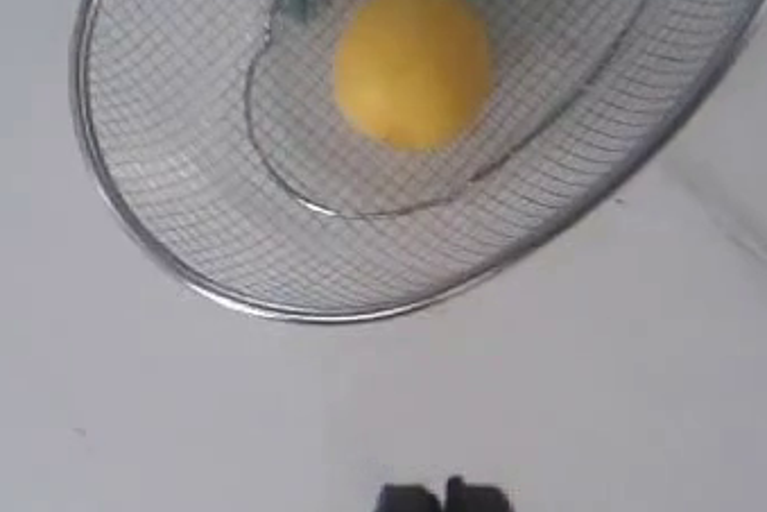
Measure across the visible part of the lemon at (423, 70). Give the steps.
Real span ≈ 5.8 cm
Endpoints: (344, 31), (486, 102)
Apparent span = √((486 - 344)² + (102 - 31)²) = 159 px
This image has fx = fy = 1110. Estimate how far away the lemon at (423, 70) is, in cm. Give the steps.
Distance = focal length · real span / apparent span = 1110 · 5.8 / 159 = 40.5 cm
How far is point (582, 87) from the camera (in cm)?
43.9
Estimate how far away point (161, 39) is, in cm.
43.1
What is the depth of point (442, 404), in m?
0.438
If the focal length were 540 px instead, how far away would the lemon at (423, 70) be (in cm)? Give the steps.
Distance = focal length · real span / apparent span = 540 · 5.8 / 159 = 19.7 cm
